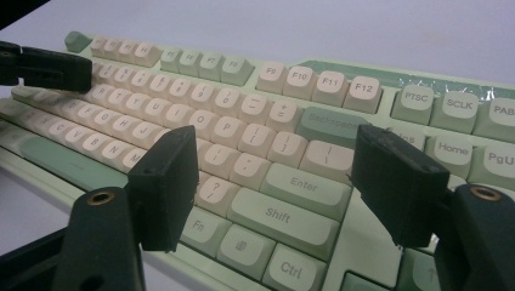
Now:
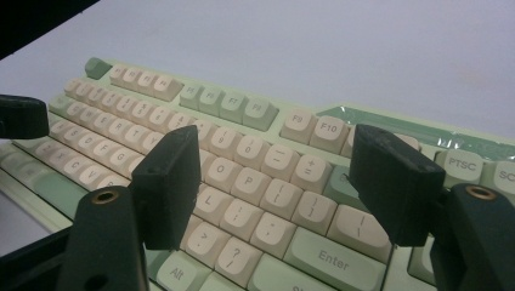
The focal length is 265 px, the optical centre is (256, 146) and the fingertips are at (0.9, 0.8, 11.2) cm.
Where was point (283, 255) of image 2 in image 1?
[260, 185]
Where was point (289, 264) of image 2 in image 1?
[265, 194]
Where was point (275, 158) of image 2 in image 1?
[250, 105]
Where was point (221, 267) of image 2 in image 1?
[202, 198]
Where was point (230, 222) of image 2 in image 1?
[209, 161]
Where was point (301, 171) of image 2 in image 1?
[275, 114]
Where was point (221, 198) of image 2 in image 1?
[201, 144]
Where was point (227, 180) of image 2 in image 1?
[207, 128]
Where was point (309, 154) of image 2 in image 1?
[281, 100]
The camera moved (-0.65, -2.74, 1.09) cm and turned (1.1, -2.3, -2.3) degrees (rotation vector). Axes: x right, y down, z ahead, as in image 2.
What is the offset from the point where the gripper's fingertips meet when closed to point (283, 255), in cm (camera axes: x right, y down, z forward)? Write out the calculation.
In image 1: (260, 185)
Lens distortion: small
Corrected for the turn = (260, 185) rotated by (-1.1, 2.3, 2.3) degrees = (269, 191)
Parallax in y = 191 − 255 = -64 px
Pixels from centre = 191 − 146 = 45 px
Depth = (focal length × move down − pixels from centre × move ahead) / parallax = (265 × (-2.74) − 45 × 1.09) / (-64) = (-726.1 − 49.05) / (-64) = -775.15 / (-64) = 12.1 cm
Right of the camera = (x − centre x) × depth / focal length = (283 − 256) × 12.1 / 265 = 1.2 cm
Down from the camera = (y − centre y) × depth / focal length = (255 − 146) × 12.1 / 265 = 5.0 cm
Offset = (right, down, depth) − fingertips = (1.2, 5.0, 12.1) − (0.9, 0.8, 11.2) = (0.3, 4.2, 0.9) cm
Would closing now pinch that exact spot? no
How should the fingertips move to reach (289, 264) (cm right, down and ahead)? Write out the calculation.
In image 1: (265, 194)
Lens distortion: small
Corrected for the turn = (265, 194) rotated by (-1.1, 2.3, 2.3) degrees = (274, 200)
Parallax in y = 200 − 264 = -64 px
Pixels from centre = 200 − 146 = 54 px
Depth = (focal length × move down − pixels from centre × move ahead) / parallax = (265 × (-2.74) − 54 × 1.09) / (-64) = (-726.1 − 58.86) / (-64) = -784.96 / (-64) = 12.3 cm
Right of the camera = (x − centre x) × depth / focal length = (289 − 256) × 12.3 / 265 = 1.5 cm
Down from the camera = (y − centre y) × depth / focal length = (264 − 146) × 12.3 / 265 = 5.5 cm
Offset = (right, down, depth) − fingertips = (1.5, 5.5, 12.3) − (0.9, 0.8, 11.2) = (0.6, 4.7, 1.1) cm
Would closing now pinch that exact spot? no
